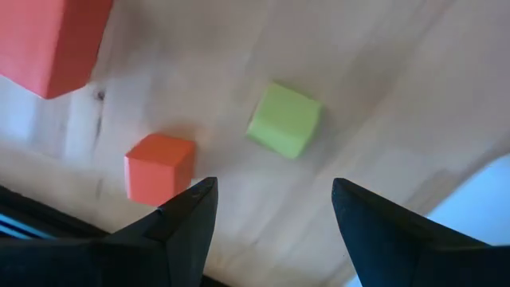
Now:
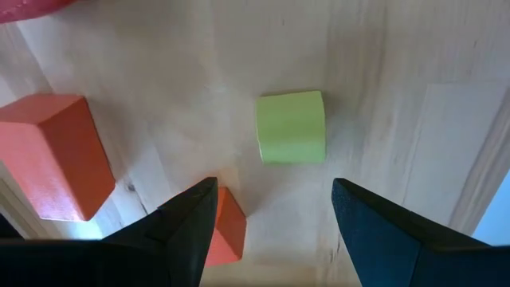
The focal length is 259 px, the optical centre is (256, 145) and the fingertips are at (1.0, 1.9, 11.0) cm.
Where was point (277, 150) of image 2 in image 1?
[265, 130]
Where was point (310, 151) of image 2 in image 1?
[289, 145]
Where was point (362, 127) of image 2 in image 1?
[332, 148]
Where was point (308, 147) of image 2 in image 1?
[290, 141]
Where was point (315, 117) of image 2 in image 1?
[306, 123]
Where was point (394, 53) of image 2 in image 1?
[387, 105]
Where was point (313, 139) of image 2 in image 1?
[296, 138]
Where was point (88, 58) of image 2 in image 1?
out of view
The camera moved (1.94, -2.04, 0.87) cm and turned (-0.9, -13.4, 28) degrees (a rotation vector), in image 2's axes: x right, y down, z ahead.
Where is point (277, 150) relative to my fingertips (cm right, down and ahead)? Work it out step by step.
Same point in image 1: (265, 130)
Lens distortion: small
Corrected for the turn = (265, 130) rotated by (0.9, 13.4, -28) degrees = (315, 108)
Disparity in y = 108 - 150 = -42 px
Pixels from centre = 108 - 145 = -37 px
Depth = (focal length * move down - pixels from centre * move ahead) / disparity = (259 * (-2.04) - (-37) * 0.87) / (-42) = (-528.36 - (-32.19)) / (-42) = -496.17 / (-42) = 11.8 cm
Right of the camera = (x - centre x) * depth / focal length = (277 - 256) * 11.8 / 259 = 1.0 cm
Down from the camera = (y - centre y) * depth / focal length = (150 - 145) * 11.8 / 259 = 0.2 cm
Offset = (right, down, depth) - fingertips = (1.0, 0.2, 11.8) - (1.0, 1.9, 11.0) = (0.0, -1.7, 0.8) cm
Between the fingers? maybe
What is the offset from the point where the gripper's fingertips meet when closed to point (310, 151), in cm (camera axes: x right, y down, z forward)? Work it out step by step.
Same point in image 1: (289, 145)
Lens distortion: small
Corrected for the turn = (289, 145) rotated by (0.9, 13.4, -28) degrees = (346, 109)
Disparity in y = 109 - 151 = -42 px
Pixels from centre = 109 - 145 = -36 px
Depth = (focal length * move down - pixels from centre * move ahead) / disparity = (259 * (-2.04) - (-36) * 0.87) / (-42) = (-528.36 - (-31.32)) / (-42) = -497.04 / (-42) = 11.8 cm
Right of the camera = (x - centre x) * depth / focal length = (310 - 256) * 11.8 / 259 = 2.5 cm
Down from the camera = (y - centre y) * depth / focal length = (151 - 145) * 11.8 / 259 = 0.3 cm
Offset = (right, down, depth) - fingertips = (2.5, 0.3, 11.8) - (1.0, 1.9, 11.0) = (1.5, -1.6, 0.8) cm
Between the fingers? maybe
